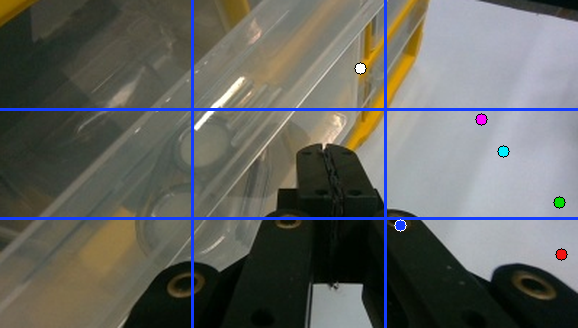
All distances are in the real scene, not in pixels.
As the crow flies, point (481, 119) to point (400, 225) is 14.4 inches.
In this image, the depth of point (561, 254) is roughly 11.4 inches.
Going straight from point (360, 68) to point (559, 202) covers 9.7 inches.
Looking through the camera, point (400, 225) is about 2.9 inches away.
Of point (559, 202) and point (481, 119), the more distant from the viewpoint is point (481, 119).
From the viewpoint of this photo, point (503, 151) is 13.7 inches away.
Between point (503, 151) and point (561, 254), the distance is 4.6 inches.
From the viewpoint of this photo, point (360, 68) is 10.9 inches away.
